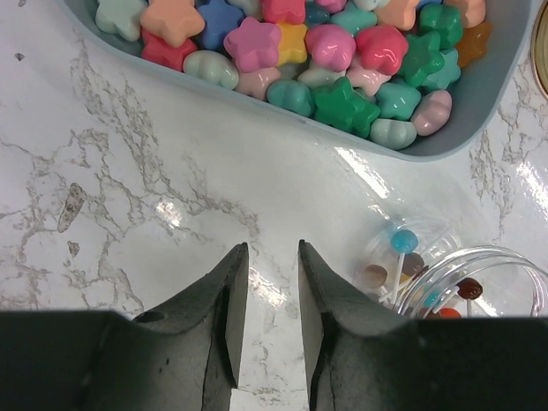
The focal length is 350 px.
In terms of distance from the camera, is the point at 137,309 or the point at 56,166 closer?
the point at 56,166

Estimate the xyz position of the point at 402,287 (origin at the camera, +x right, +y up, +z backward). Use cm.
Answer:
(6.9, -4.3, -18.3)

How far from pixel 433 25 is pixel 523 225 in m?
0.15

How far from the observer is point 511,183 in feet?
0.70

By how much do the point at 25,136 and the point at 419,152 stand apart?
0.626 ft

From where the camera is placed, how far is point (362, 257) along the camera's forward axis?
0.680 feet

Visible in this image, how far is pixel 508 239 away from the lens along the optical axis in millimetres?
223

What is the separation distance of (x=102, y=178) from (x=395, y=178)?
15.9 centimetres

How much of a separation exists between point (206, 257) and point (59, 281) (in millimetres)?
77

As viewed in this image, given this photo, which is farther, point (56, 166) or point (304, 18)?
point (56, 166)

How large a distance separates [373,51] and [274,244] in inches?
4.31

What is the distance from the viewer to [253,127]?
0.590ft

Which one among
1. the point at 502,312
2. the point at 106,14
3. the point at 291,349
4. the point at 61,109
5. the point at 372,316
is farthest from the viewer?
the point at 502,312

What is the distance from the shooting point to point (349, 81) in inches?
5.97

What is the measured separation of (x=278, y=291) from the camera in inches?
8.00

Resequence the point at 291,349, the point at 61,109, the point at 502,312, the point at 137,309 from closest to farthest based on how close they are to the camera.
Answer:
the point at 61,109
the point at 137,309
the point at 291,349
the point at 502,312

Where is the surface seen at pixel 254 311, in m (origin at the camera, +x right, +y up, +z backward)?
(-0.011, -0.063, -0.204)

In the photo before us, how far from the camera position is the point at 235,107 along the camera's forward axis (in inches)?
6.94

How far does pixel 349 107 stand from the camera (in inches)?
5.95

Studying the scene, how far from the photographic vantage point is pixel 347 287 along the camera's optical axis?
95 millimetres

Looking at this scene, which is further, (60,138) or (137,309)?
(137,309)

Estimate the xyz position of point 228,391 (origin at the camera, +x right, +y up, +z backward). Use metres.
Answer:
(-0.012, -0.050, -0.093)

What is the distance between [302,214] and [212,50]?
9.5 centimetres
